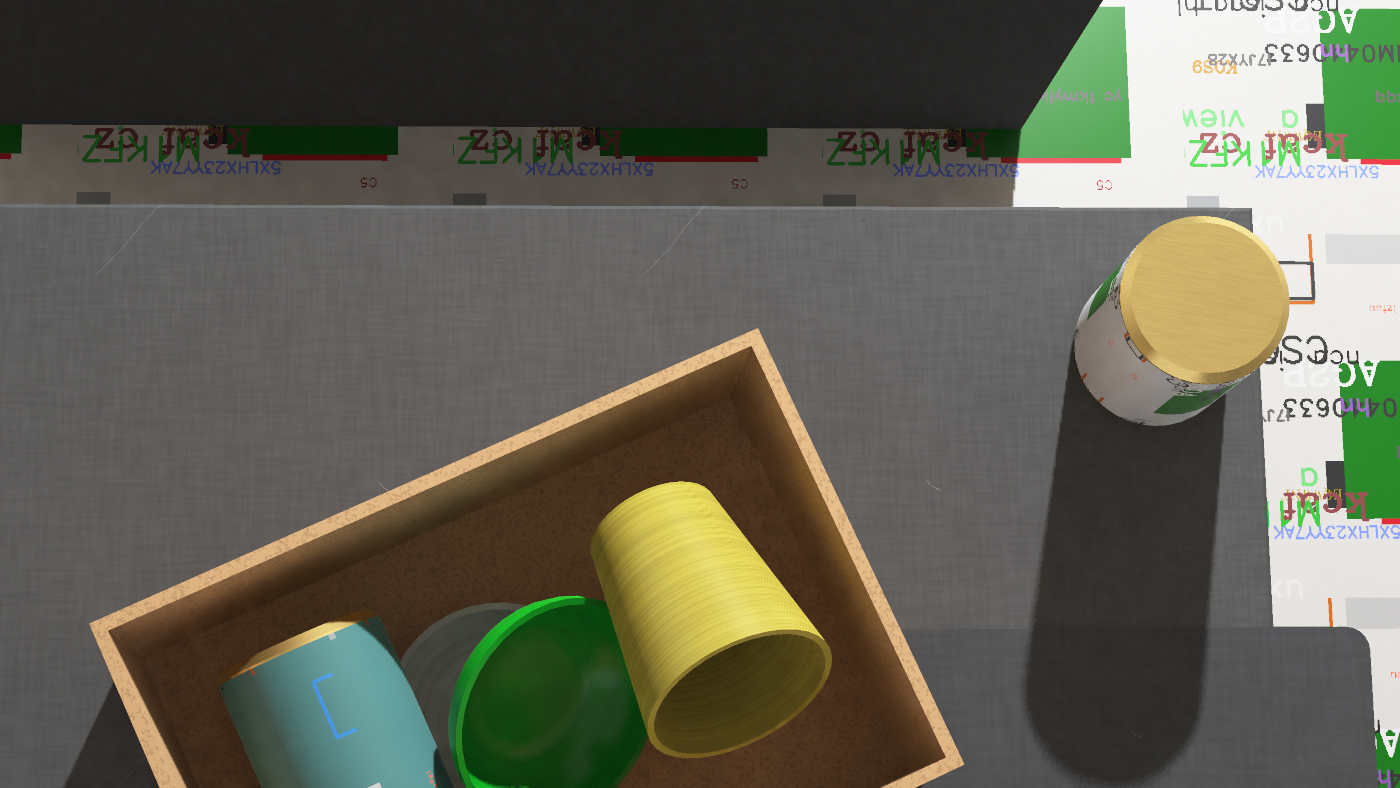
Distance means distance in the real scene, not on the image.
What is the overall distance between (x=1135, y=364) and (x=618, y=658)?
258 millimetres

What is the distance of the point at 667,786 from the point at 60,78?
80.5cm

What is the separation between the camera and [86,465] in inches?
51.35

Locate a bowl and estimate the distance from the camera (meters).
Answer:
[547,702], 1.256 meters

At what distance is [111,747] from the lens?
1.28m

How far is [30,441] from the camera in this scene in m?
1.30

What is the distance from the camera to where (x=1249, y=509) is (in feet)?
4.38

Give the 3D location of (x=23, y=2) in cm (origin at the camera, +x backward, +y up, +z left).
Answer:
(-172.6, 23.3, 40.3)

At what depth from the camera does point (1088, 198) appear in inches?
79.59

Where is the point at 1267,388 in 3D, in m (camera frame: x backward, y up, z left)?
(-2.005, 0.004, -0.393)

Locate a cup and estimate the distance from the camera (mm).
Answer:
(696,612), 1162 mm

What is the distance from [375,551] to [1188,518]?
1.222 ft

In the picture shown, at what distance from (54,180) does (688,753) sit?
0.94m

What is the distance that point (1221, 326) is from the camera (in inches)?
48.73

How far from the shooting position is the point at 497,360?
1326 mm

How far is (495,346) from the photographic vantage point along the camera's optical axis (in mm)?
1327
